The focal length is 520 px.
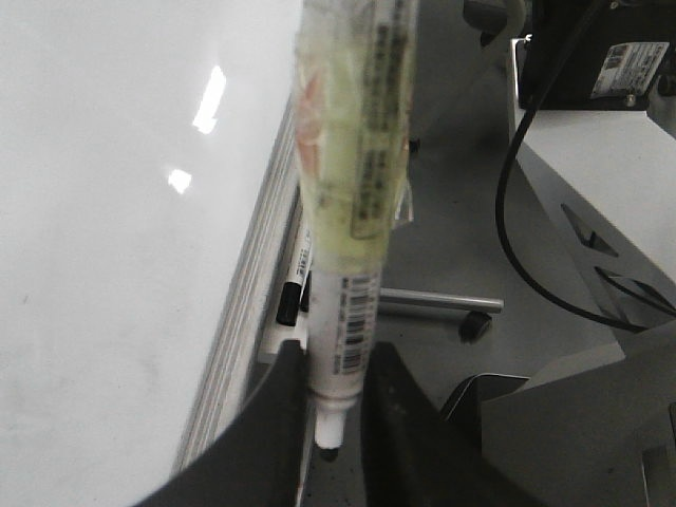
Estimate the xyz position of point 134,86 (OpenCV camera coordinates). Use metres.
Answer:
(-0.092, -0.066, 0.236)

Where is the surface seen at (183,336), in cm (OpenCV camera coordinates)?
(-6.2, 4.2, 20.9)

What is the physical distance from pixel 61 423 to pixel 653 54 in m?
0.414

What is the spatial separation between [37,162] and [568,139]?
0.353m

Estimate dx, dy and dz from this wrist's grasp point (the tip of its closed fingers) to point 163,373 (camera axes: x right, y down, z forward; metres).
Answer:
(-0.067, 0.021, 0.084)

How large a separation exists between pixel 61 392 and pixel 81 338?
1.9 centimetres

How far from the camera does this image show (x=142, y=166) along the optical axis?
0.737 ft

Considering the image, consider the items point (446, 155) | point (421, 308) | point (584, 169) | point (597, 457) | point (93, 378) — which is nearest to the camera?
point (93, 378)

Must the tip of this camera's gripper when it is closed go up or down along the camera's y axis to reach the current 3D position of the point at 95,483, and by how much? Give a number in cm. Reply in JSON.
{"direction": "down", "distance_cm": 5.1}

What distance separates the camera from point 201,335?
0.214 meters

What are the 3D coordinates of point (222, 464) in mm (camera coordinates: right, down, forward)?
(-15, 30, 68)

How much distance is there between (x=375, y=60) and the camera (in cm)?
8.3

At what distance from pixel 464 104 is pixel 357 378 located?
58.22 inches

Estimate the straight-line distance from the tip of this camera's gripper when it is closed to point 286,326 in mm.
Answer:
116

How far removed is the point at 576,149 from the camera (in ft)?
1.305

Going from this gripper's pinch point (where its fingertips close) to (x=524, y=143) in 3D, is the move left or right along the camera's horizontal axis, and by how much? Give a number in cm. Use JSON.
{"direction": "right", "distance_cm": 14.1}

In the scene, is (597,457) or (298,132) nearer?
(298,132)

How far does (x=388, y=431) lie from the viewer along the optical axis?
0.080 metres

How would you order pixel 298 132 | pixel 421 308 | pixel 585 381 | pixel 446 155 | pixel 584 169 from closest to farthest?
pixel 298 132, pixel 584 169, pixel 585 381, pixel 421 308, pixel 446 155

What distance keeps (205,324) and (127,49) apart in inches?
5.16

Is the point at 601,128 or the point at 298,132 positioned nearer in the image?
the point at 298,132

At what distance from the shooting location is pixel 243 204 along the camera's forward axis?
0.816ft

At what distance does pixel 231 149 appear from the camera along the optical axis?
0.840 ft

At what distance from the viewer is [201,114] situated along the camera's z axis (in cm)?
25.3

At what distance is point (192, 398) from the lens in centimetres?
20.3

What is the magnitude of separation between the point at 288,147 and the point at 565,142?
23.5 cm
